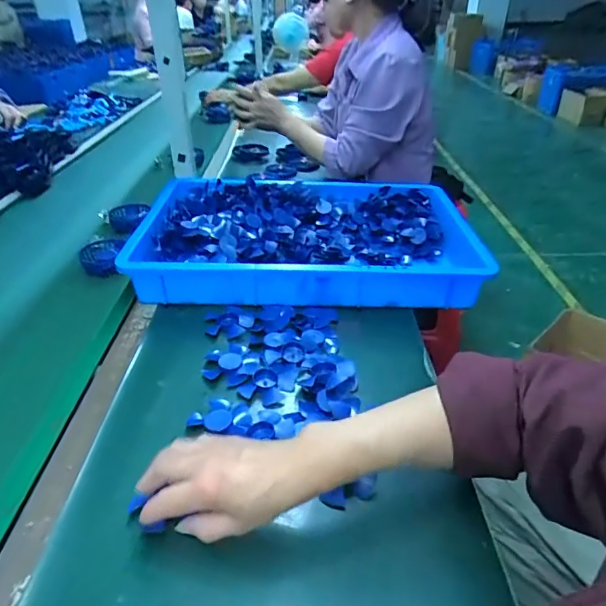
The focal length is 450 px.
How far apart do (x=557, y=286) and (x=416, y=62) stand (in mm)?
1279

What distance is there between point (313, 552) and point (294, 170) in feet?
3.457

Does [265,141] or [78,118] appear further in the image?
[78,118]

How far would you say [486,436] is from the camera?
1.289ft

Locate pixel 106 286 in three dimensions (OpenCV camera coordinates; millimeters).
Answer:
(-337, -28, 775)

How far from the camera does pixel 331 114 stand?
138.6 centimetres

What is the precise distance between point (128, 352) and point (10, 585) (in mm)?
291

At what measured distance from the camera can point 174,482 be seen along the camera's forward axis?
0.377 meters

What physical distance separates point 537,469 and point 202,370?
15.59 inches

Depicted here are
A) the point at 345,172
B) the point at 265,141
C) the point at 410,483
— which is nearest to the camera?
the point at 410,483

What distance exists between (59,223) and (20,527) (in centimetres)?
95.5

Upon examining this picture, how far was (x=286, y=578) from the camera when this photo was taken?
37.8 cm

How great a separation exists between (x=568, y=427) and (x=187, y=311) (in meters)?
0.531

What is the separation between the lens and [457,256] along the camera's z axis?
0.828 m

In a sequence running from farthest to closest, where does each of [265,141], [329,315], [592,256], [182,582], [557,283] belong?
[592,256]
[557,283]
[265,141]
[329,315]
[182,582]

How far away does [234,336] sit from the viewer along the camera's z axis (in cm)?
64.2

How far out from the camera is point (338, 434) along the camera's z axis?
379mm

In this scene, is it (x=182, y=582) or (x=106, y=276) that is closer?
(x=182, y=582)

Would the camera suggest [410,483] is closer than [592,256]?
Yes

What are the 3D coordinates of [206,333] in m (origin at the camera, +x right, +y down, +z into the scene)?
(-0.136, 0.044, 0.640)

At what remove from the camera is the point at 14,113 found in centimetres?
136.6

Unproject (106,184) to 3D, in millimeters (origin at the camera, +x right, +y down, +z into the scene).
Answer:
(-554, -333, 1274)

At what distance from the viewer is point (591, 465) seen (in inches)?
11.36
